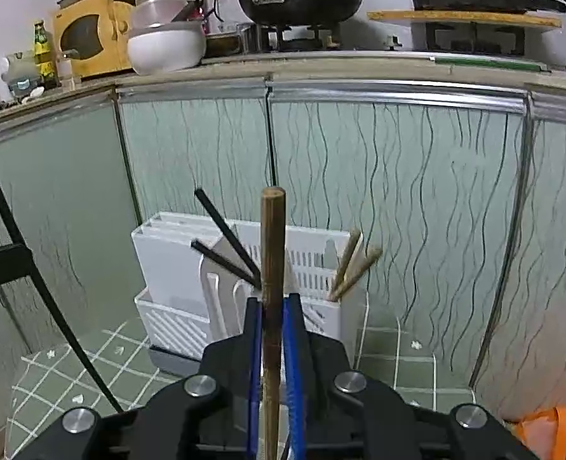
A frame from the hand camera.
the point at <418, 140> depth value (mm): 580
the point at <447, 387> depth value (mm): 407
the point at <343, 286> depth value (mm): 295
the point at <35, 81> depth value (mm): 1081
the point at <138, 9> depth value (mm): 766
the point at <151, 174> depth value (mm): 935
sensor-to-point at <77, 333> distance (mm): 910
